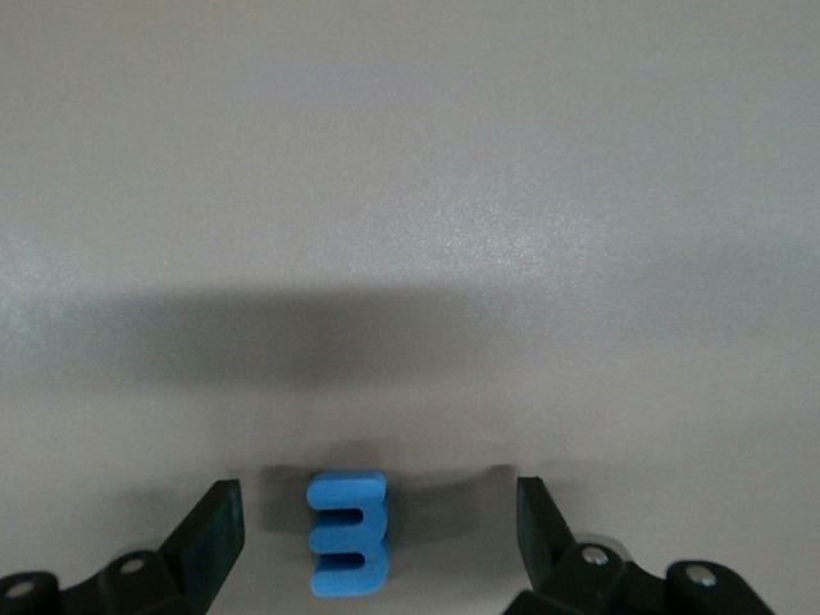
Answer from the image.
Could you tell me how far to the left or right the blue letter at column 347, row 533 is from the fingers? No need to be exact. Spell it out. Left by one centimetre
